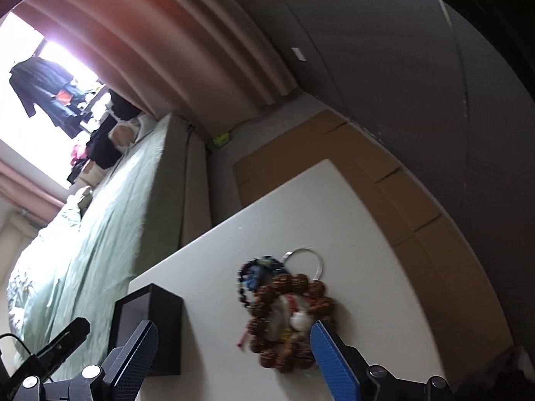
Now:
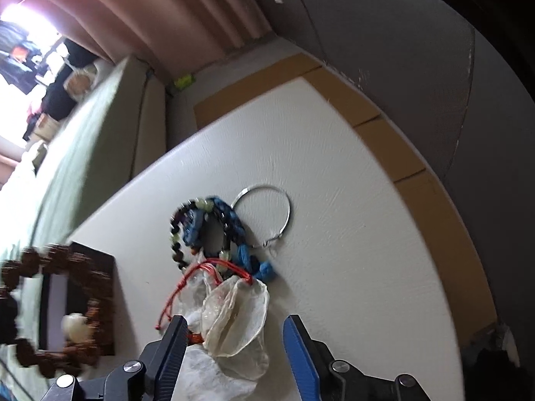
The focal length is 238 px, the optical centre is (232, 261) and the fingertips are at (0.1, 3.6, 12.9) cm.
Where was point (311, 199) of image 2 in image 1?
[336, 257]
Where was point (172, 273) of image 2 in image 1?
[237, 311]
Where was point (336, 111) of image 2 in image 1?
[353, 191]
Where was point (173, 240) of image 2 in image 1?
[239, 286]
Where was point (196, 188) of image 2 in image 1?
[253, 248]
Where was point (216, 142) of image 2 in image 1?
[266, 213]
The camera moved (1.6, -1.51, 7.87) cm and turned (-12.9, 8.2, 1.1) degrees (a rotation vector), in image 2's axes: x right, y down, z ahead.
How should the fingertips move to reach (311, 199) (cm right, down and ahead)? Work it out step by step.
In image 1: (336, 257)
Lens distortion: too large to triangulate
Depth ≈ 15.1 cm
Right of the camera ≈ 5.3 cm
Down from the camera ≈ -4.2 cm
Offset = (right, down, depth) - fingertips = (5.3, -4.2, 15.1) - (0.1, 3.6, 12.9) = (5.2, -7.8, 2.2) cm
Between the fingers? no
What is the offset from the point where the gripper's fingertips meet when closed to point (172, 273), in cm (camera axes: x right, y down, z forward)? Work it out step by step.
In image 1: (237, 311)
Lens distortion: too large to triangulate
Depth ≈ 19.9 cm
Right of the camera ≈ -5.2 cm
Down from the camera ≈ 1.1 cm
Offset = (right, down, depth) - fingertips = (-5.2, 1.1, 19.9) - (0.1, 3.6, 12.9) = (-5.3, -2.5, 7.0) cm
Between the fingers? no
